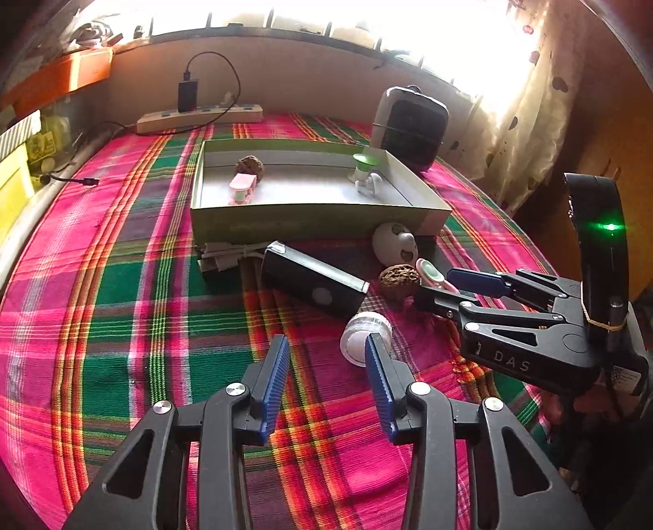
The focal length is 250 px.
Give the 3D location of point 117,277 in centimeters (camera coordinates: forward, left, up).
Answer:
(13.7, 15.2, 0.0)

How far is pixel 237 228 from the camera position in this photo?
168 millimetres

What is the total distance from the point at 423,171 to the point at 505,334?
369 mm

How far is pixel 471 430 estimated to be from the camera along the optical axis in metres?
0.06

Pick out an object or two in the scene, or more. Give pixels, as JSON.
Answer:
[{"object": "small white jar", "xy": [362, 335]}]

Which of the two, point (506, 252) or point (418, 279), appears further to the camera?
point (506, 252)

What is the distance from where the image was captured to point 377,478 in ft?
0.32

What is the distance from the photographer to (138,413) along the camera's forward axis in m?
0.09

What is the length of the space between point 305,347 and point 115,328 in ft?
0.41

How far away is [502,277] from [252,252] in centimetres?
19.5

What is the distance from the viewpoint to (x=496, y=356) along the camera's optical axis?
0.10m

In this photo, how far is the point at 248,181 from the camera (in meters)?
0.20

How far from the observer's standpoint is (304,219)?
0.602 ft

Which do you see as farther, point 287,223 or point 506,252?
point 506,252

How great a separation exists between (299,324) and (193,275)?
81mm

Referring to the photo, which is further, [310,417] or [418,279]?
[418,279]

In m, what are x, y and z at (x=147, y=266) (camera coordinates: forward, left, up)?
(0.151, 0.131, 0.008)

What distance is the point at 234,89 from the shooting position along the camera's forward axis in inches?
16.79
